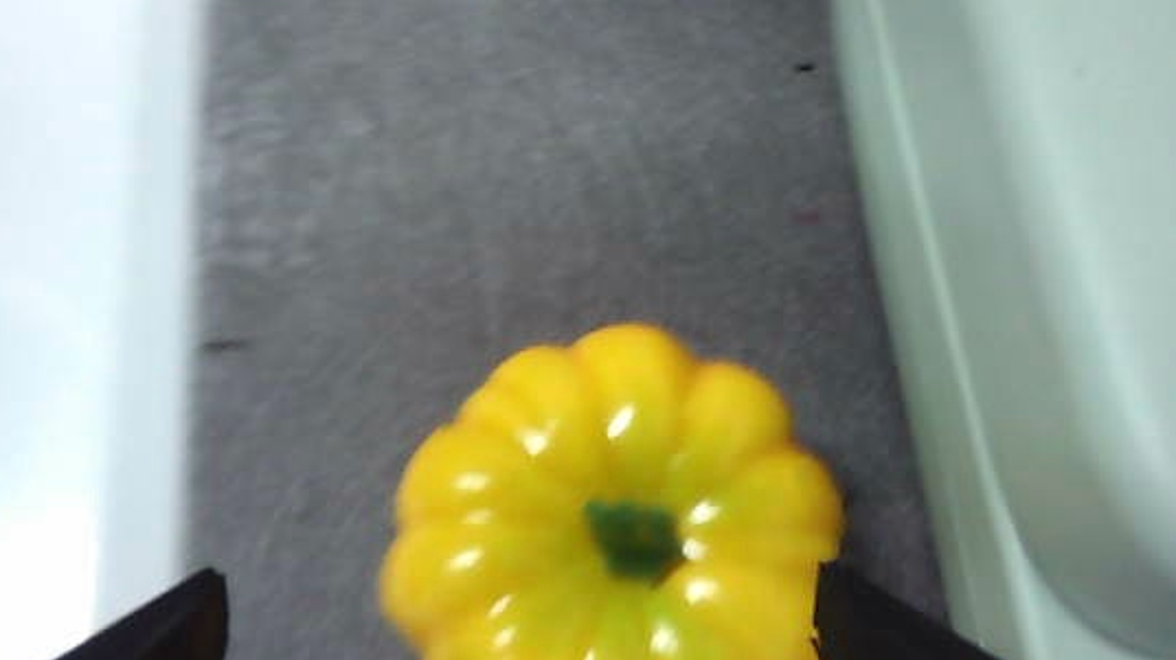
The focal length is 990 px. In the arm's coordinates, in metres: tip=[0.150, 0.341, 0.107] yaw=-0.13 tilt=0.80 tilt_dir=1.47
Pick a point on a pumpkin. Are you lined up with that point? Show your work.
Pumpkin: pixel (613, 551)
Where the gripper would land if lowered straight down: (529, 640)
Error right in the picture ≈ 0.013 m
Error up in the picture ≈ 0.014 m
Picture right, in the arm's axes = (cos(yaw), sin(yaw)) = (cos(-0.13), sin(-0.13)) = (0.992, -0.130)
Picture up, in the arm's axes = (-sin(yaw), cos(yaw)) = (0.130, 0.992)
Move = error right × picture right + error up × picture up = 0.013 × (0.992, -0.130) + 0.014 × (0.130, 0.992) = (0.015, 0.012) m
Target = tip + move = (0.150, 0.341) + (0.015, 0.012) = (0.165, 0.353) m
Distance to move = √(0.015² + 0.012²) = 0.019 m
Lined up (within 0.02 m)? 0.019 < 0.02, so yes
